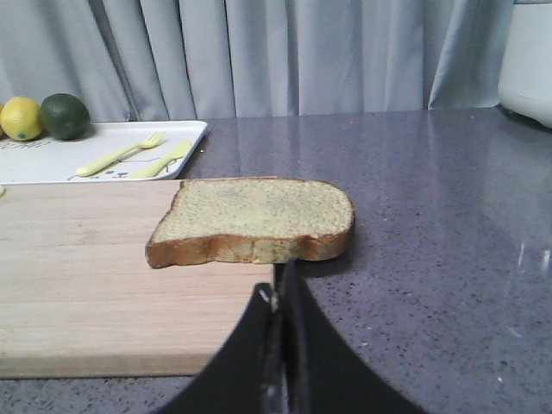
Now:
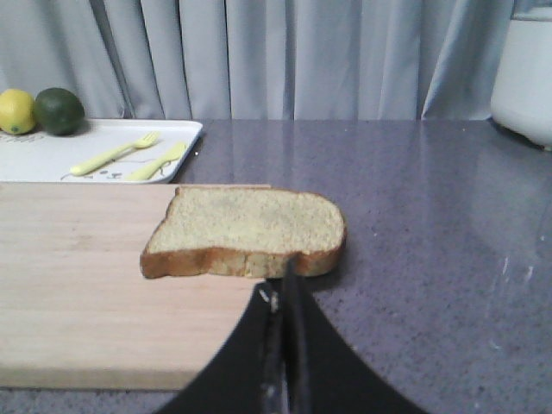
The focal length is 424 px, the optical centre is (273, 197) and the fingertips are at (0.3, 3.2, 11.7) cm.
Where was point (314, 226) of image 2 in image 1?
[322, 211]
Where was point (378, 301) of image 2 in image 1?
[391, 283]
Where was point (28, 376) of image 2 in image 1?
[34, 365]
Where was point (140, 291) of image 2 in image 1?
[146, 280]
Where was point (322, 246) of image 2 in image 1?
[330, 229]
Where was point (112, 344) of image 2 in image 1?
[118, 331]
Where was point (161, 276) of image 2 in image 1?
[168, 265]
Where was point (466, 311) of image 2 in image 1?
[483, 289]
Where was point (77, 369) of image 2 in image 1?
[83, 357]
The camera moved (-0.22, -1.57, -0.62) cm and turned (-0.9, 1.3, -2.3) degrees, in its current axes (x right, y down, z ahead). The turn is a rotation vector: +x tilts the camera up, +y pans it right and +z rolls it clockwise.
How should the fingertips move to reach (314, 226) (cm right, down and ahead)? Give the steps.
In image 1: (322, 211)
Lens distortion: small
With the camera's turn undone = (322, 211) rotated by (0.9, -1.3, 2.3) degrees = (312, 206)
Shift in y = 206 − 226 = -20 px
Pixels from centre = 206 − 197 = 9 px
Depth = (focal length × move down − pixels from centre × move ahead) / shift = (424 × (-1.57) − 9 × (-0.62)) / (-20) = (-665.68 − (-5.58)) / (-20) = -660.1 / (-20) = 33.0 cm
Right of the camera = (x − centre x) × depth / focal length = (314 − 273) × 33.0 / 424 = 3.2 cm
Down from the camera = (y − centre y) × depth / focal length = (226 − 197) × 33.0 / 424 = 2.3 cm
From the fingertips = (right, down, depth) − fingertips = (3.2, 2.3, 33.0) − (0.3, 3.2, 11.7) = (2.9, -0.9, 21.3) cm
If I closed now, would that point be between the fingertips? no
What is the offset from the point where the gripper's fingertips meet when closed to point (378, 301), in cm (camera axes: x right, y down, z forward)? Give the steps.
In image 1: (391, 283)
Lens distortion: small
With the camera's turn undone = (391, 283) rotated by (0.9, -1.3, 2.3) degrees = (377, 280)
Shift in y = 280 − 301 = -21 px
Pixels from centre = 280 − 197 = 83 px
Depth = (focal length × move down − pixels from centre × move ahead) / shift = (424 × (-1.57) − 83 × (-0.62)) / (-21) = (-665.68 − (-51.46)) / (-21) = -614.22 / (-21) = 29.2 cm
Right of the camera = (x − centre x) × depth / focal length = (378 − 273) × 29.2 / 424 = 7.2 cm
Down from the camera = (y − centre y) × depth / focal length = (301 − 197) × 29.2 / 424 = 7.2 cm
From the fingertips = (right, down, depth) − fingertips = (7.2, 7.2, 29.2) − (0.3, 3.2, 11.7) = (6.9, 4.0, 17.5) cm
If I closed now, would that point be between the fingertips? no
